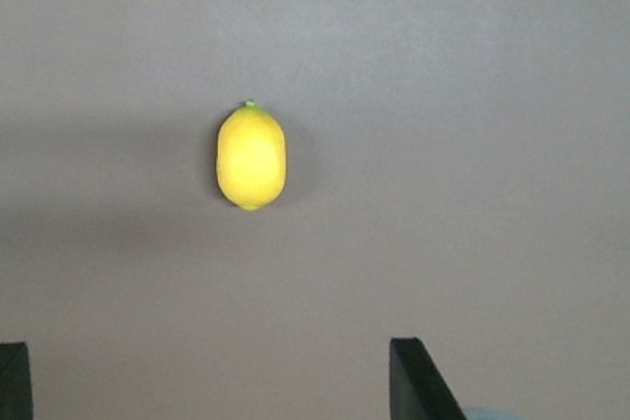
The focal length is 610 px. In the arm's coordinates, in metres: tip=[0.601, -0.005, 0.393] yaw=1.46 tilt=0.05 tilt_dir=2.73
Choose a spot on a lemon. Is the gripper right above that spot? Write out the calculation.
Lemon: pixel (250, 142)
Where the gripper would land: (229, 168)
Error right in the picture ≈ 0.018 m
Error up in the picture ≈ 0.022 m
Picture right, in the arm's axes = (cos(yaw), sin(yaw)) = (cos(1.46), sin(1.46)) = (0.111, 0.994)
Picture up, in the arm's axes = (-sin(yaw), cos(yaw)) = (-0.994, 0.111)
Move = error right * picture right + error up * picture up = 0.018 * (0.111, 0.994) + 0.022 * (-0.994, 0.111) = (-0.020, 0.020) m
Goal = tip + move = (0.601, -0.005) + (-0.020, 0.020) = (0.581, 0.015) m
Length of the move = sqrt((-0.020)^2 + 0.020^2) = 0.028 m
Lined up (within 0.02 m)? 0.028 >= 0.02, so no
